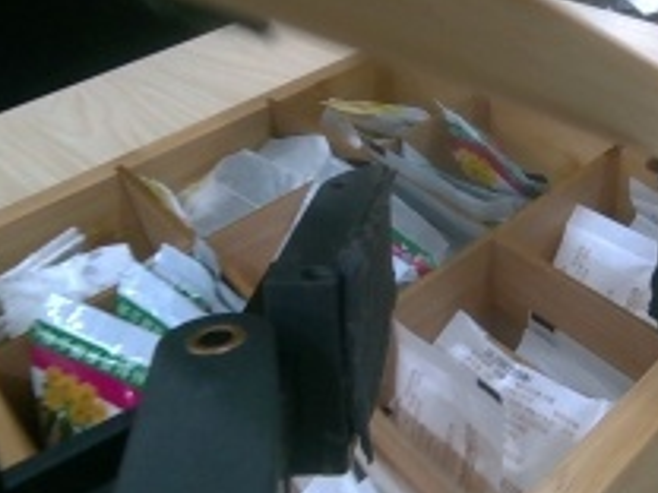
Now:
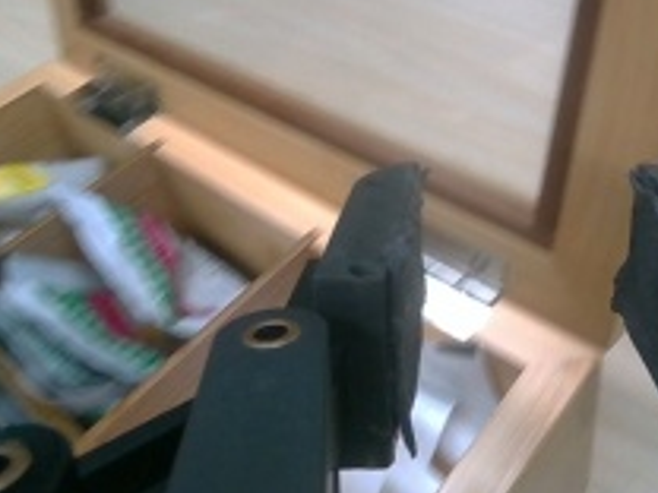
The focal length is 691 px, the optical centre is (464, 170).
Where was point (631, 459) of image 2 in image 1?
out of view
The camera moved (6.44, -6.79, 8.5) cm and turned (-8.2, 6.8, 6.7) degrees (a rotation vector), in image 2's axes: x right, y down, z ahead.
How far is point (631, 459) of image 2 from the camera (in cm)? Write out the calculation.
In image 1: out of view, so can't triangulate
Estimated depth ≈ 20.6 cm
